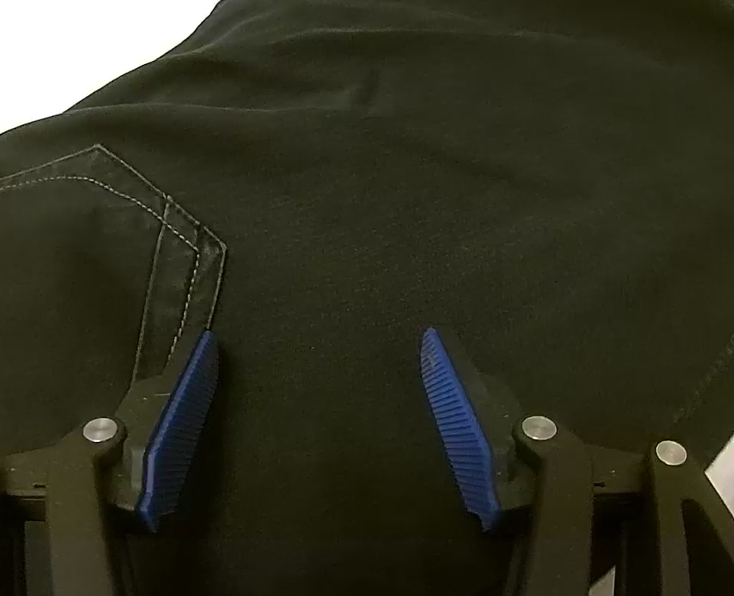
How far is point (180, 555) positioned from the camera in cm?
9.7

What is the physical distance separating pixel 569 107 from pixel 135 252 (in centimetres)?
17.1

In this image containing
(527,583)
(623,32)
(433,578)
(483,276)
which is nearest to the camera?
(527,583)

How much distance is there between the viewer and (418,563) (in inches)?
3.95

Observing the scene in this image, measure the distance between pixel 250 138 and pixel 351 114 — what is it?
0.120ft

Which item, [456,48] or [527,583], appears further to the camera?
[456,48]

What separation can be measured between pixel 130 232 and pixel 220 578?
107 mm

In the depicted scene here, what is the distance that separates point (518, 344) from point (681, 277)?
67 millimetres

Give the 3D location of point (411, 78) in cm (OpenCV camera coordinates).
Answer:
(1.8, -8.3, 16.8)

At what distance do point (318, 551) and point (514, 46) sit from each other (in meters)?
0.20

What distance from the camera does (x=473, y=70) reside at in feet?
0.56

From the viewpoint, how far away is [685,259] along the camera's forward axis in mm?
137

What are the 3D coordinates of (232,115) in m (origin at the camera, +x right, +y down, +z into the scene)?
(-0.047, -0.064, 0.153)

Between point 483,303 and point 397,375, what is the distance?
0.106 feet

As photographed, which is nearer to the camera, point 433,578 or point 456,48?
point 433,578

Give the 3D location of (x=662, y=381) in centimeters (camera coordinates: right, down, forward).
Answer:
(8.7, 2.8, 11.9)

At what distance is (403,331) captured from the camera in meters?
0.13

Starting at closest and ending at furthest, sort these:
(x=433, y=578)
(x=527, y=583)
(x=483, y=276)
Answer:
(x=527, y=583) → (x=433, y=578) → (x=483, y=276)

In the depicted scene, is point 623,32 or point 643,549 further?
point 623,32

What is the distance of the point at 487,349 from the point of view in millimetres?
125

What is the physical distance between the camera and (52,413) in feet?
0.35

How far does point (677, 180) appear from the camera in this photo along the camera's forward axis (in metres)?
0.15

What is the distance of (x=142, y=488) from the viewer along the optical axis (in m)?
0.07
